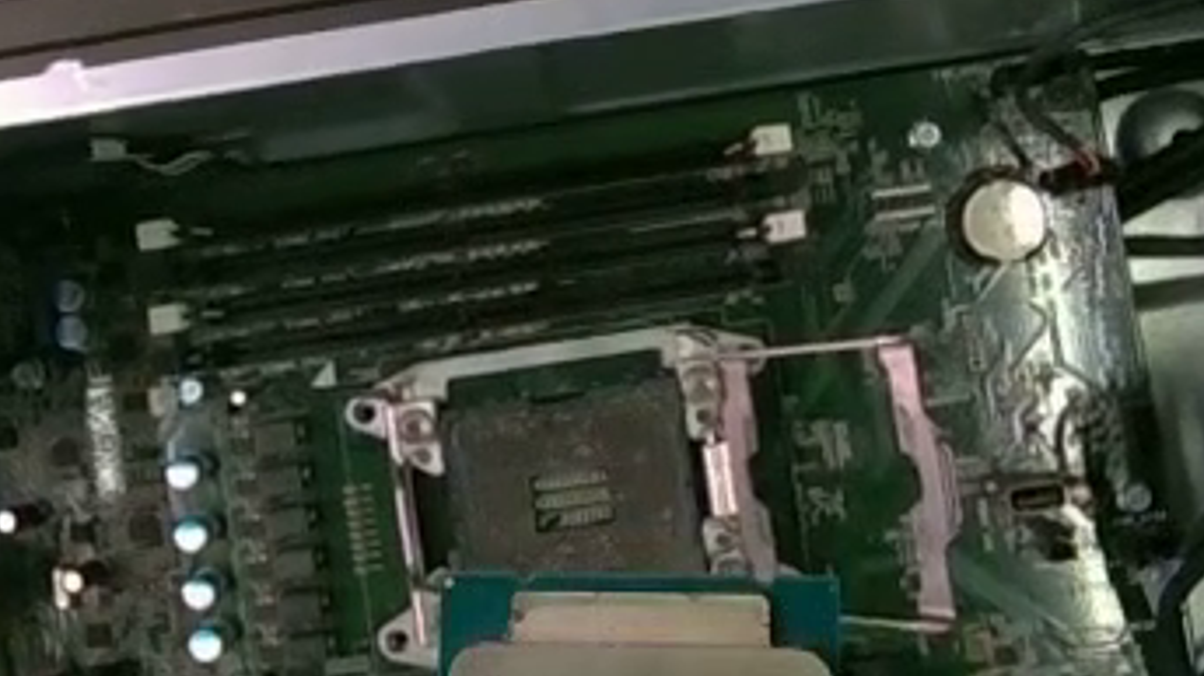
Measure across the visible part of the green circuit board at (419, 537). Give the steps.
Real size ≈ 27.9 cm
Edge pixels: (11, 575), (1154, 471)
Size in pixels = sqrt((1154 - 11)^2 + (575 - 471)^2) = 1148 px
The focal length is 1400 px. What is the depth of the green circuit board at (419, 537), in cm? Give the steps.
Depth = focal length * real size / size in pixels = 1400 * 27.9 / 1148 = 34.0 cm
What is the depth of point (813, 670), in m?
0.152
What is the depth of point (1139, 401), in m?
0.337
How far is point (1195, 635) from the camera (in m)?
0.340
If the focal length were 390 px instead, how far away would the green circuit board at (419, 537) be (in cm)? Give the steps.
Depth = focal length * real size / size in pixels = 390 * 27.9 / 1148 = 9.5 cm
